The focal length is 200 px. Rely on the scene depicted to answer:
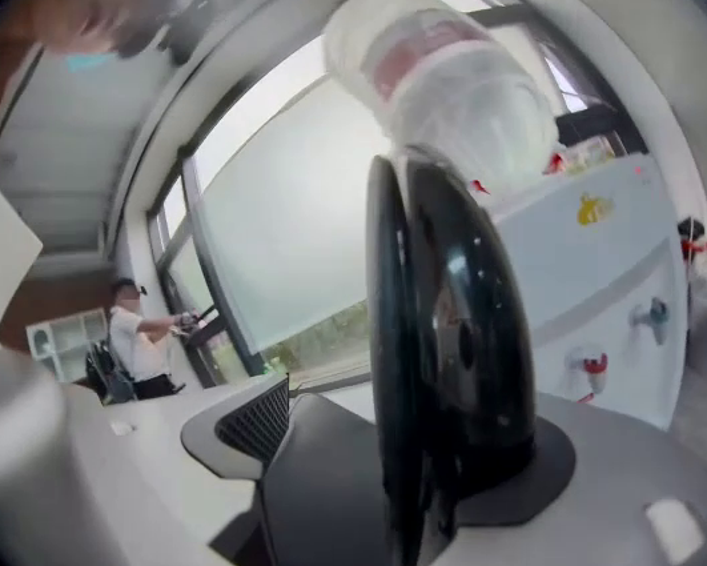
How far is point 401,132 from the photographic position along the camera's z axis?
0.774 feet

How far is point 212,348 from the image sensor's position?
5.223 feet

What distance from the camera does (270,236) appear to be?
1.080 metres

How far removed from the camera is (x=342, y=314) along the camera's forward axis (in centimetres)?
102.2

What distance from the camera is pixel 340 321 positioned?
103.6 cm

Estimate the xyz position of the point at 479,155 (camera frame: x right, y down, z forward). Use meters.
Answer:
(0.142, -0.147, 0.181)

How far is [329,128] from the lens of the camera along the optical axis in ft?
2.801

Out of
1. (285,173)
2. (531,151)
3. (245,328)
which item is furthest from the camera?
(245,328)

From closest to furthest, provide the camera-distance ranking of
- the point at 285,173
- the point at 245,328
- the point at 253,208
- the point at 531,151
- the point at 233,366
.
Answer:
the point at 531,151
the point at 285,173
the point at 253,208
the point at 245,328
the point at 233,366

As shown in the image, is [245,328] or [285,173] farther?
[245,328]

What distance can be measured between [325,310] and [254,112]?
53.30 inches

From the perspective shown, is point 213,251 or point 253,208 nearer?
point 253,208

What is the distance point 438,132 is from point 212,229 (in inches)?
61.24

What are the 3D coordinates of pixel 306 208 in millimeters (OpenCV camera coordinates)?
(-236, -372, 970)

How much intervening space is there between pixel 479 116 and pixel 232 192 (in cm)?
140.7

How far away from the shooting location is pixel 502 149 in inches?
6.51

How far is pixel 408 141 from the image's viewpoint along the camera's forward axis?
0.772 ft

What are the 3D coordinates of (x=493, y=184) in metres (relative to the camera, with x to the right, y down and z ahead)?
(0.159, -0.114, 0.187)

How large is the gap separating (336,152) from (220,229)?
36.98 inches

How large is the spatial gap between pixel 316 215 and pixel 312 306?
0.471m

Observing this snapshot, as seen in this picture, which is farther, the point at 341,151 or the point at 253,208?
the point at 253,208

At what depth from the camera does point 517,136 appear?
0.152m

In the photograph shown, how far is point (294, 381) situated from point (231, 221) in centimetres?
111.5
